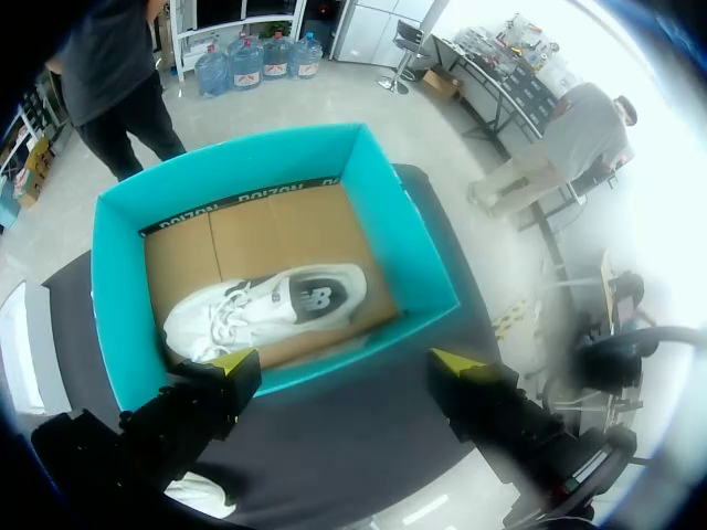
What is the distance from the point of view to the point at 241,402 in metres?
0.078

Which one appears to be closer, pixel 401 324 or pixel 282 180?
pixel 401 324

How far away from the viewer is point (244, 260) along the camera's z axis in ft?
1.149

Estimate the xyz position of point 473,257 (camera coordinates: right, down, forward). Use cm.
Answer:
(92.3, -7.1, 151.7)

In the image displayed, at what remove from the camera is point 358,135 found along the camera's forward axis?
318 millimetres

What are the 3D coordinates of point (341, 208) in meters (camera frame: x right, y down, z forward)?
(-0.008, -0.108, 0.417)

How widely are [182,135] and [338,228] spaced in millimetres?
1732

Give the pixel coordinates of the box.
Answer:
[112,276]

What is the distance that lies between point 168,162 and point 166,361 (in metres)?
0.292

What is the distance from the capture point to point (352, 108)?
65.88 inches

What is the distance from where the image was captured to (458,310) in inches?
16.91

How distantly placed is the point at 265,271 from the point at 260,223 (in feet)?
0.274

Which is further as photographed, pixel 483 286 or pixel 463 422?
pixel 483 286

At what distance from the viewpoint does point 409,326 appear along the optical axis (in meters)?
0.255

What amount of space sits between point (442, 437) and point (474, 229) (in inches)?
64.00

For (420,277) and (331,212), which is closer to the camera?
(420,277)

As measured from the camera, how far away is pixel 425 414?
35.4 centimetres

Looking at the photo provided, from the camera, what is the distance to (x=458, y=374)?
2.92 inches
